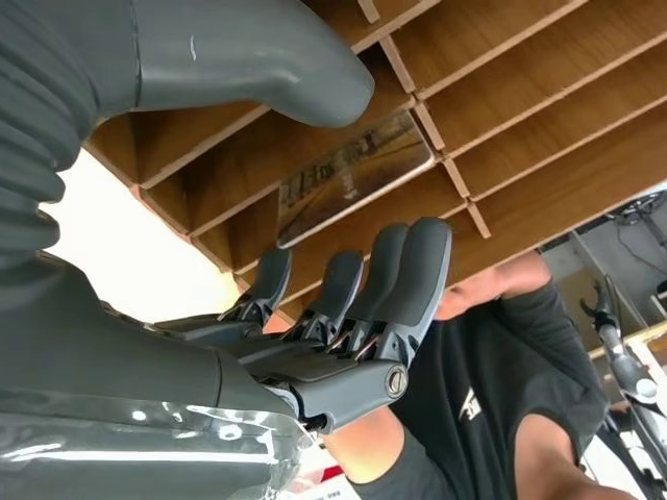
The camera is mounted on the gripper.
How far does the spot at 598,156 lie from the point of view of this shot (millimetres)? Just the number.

186

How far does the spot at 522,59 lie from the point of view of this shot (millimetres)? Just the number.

163

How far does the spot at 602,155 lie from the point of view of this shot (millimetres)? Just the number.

185

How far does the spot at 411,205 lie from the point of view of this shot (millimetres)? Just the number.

189

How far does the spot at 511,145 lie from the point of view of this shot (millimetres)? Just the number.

177

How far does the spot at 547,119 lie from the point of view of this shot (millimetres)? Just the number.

174

